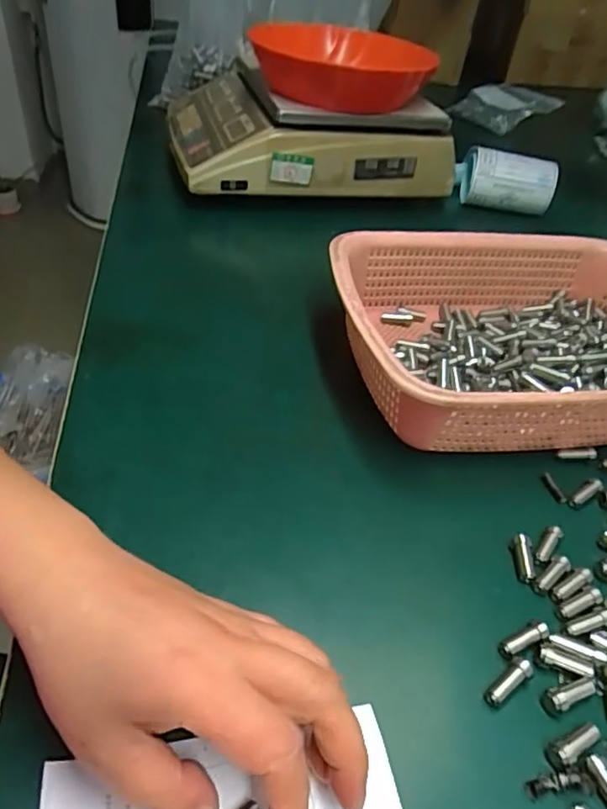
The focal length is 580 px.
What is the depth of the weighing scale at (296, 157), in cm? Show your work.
Edge pixels: (169, 133), (453, 139)
True span ≈ 37.2 cm
Span in the image = √((453 − 169)² + (139 − 133)²) = 284 px
Depth = focal length × true span / span in the image = 580 × 37.2 / 284 = 76.0 cm
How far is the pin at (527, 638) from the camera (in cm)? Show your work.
Edge pixels: (500, 653), (547, 625)
True span ≈ 2.8 cm
Span in the image = √((547 − 500)² + (653 − 625)²) = 55 px
Depth = focal length × true span / span in the image = 580 × 2.8 / 55 = 29.5 cm
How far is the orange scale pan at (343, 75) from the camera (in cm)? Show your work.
Edge pixels: (247, 39), (437, 66)
True span ≈ 22.6 cm
Span in the image = √((437 − 247)² + (66 − 39)²) = 192 px
Depth = focal length × true span / span in the image = 580 × 22.6 / 192 = 68.3 cm
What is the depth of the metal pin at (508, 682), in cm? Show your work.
Edge pixels: (529, 660), (487, 703)
True span ≈ 2.9 cm
Span in the image = √((529 − 487)² + (703 − 660)²) = 60 px
Depth = focal length × true span / span in the image = 580 × 2.9 / 60 = 28.0 cm
